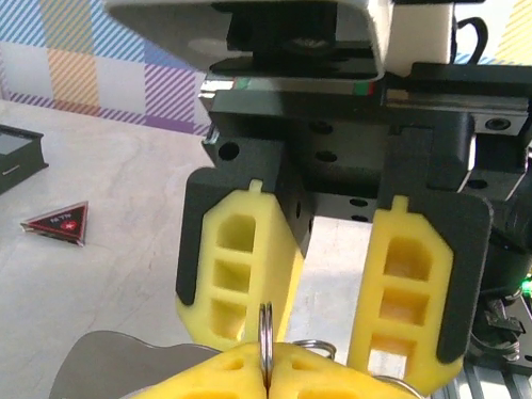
**On which side, left or right, of the fingers is the small red triangle at (63, 224)?**
Left

**Teleop check — nudging the hand 64cm forward, would it still be short of the small red triangle at (63, 224)? (yes/no)**
No

